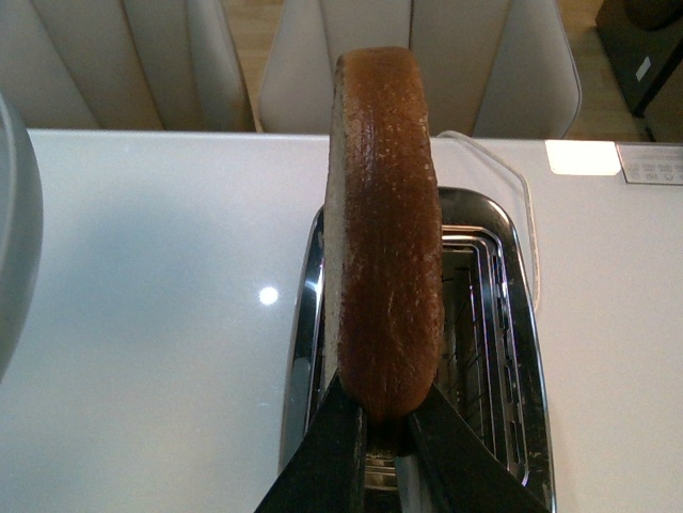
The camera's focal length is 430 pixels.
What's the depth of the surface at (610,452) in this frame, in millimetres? Roughly 402 mm.
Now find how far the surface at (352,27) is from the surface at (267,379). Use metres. Roughly 0.552 m.
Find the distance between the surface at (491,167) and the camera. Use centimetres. Roughly 58.3 cm.
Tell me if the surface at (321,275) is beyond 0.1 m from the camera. Yes.
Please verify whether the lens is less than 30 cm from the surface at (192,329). No.
